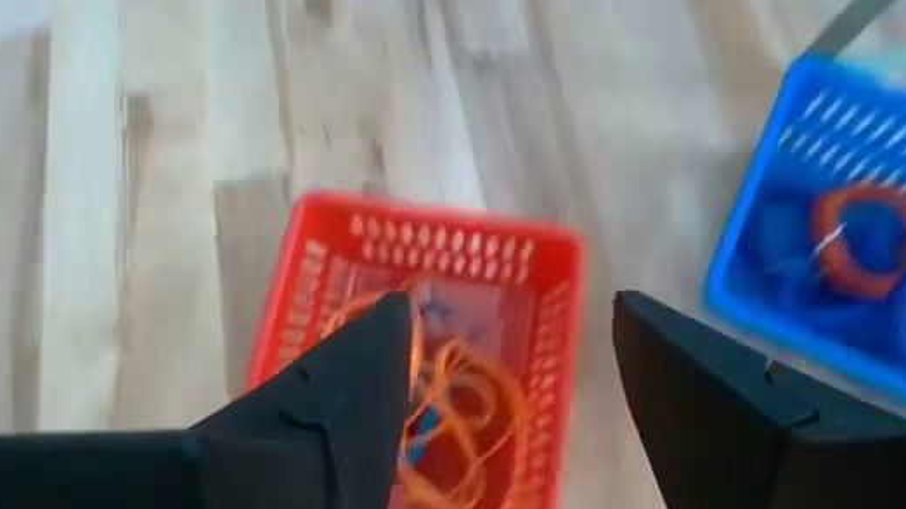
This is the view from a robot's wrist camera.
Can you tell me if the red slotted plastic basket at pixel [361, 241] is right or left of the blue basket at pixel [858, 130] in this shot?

Left.

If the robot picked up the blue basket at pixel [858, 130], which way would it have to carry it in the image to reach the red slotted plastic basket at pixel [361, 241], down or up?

Down.

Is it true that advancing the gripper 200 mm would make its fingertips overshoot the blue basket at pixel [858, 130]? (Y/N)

Y.

